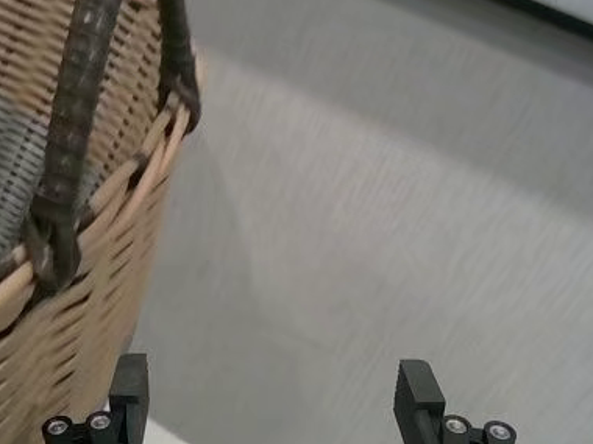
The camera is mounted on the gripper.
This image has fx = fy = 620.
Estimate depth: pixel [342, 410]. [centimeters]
Depth: 66 cm.

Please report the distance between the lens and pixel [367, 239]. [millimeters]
Looks like 577 mm.

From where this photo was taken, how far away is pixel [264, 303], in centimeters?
Roughly 62 cm.

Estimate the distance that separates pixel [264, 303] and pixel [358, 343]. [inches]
It's about 4 in.

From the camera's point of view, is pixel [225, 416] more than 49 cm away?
yes

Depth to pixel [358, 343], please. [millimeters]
About 625 mm from the camera.

